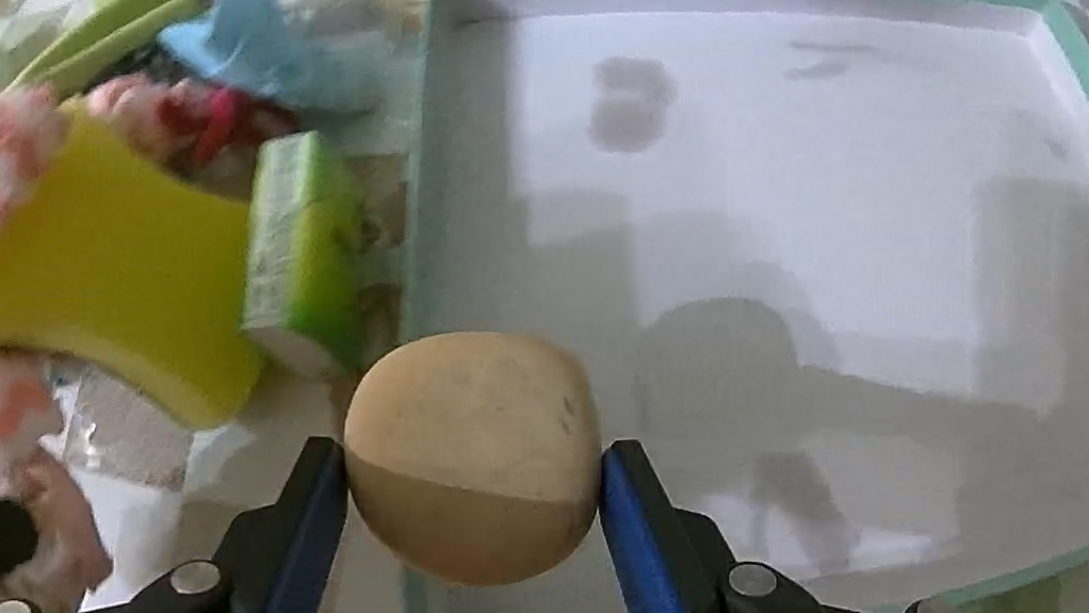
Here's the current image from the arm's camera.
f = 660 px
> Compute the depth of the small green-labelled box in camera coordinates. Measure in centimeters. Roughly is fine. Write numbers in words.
Eighteen centimetres.
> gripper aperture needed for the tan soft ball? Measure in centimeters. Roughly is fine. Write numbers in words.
Five centimetres.
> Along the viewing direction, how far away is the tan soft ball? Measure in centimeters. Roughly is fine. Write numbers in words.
Eleven centimetres.
